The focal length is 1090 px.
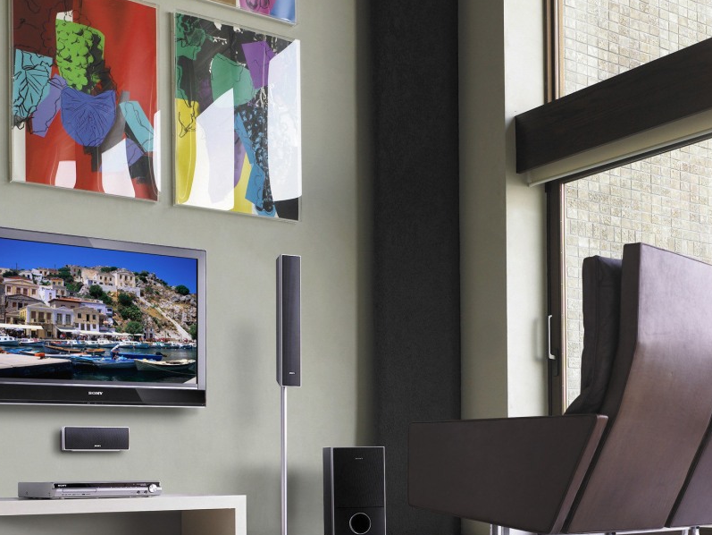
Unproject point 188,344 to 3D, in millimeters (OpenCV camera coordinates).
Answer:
(-856, 396, 5561)

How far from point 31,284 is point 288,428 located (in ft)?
5.43

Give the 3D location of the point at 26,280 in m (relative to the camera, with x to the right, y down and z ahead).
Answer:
(-1.54, 0.06, 5.07)

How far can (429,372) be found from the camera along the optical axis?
6221 mm

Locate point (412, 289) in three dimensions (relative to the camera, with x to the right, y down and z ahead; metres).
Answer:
(0.33, 0.13, 6.33)

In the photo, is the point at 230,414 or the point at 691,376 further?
the point at 230,414

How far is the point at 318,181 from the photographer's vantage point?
631 centimetres

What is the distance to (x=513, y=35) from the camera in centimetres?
627

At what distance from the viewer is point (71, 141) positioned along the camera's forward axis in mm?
5384

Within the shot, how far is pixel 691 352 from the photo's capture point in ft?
10.6

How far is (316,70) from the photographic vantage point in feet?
21.1

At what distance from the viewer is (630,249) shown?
122 inches

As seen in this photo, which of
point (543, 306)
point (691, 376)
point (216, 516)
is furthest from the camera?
point (543, 306)

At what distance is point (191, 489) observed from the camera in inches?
218

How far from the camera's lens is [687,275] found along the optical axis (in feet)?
10.7

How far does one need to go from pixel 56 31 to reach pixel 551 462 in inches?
139

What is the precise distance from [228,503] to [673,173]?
109 inches

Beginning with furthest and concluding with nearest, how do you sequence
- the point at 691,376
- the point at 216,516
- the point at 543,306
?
the point at 543,306 > the point at 216,516 > the point at 691,376

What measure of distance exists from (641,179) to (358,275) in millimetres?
1692

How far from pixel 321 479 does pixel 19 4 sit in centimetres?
295

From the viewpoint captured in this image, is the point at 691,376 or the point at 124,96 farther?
the point at 124,96

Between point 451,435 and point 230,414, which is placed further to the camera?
point 230,414

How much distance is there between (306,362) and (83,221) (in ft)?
4.90
